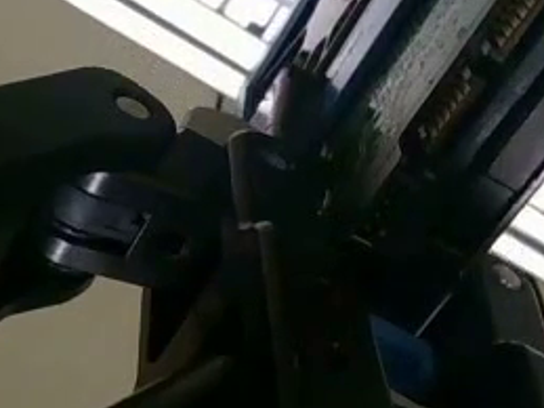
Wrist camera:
Input: So how far away from us is point (503, 335) in this picture?
Output: 10.9 centimeters
Input: Depth to point (272, 333), please.
Output: 8.5 centimeters
Input: What's the camera depth reading for point (263, 268)?
Output: 9.5 centimeters
Input: Work out which of point (74, 55) and point (129, 278) is closer to the camera.
Output: point (129, 278)
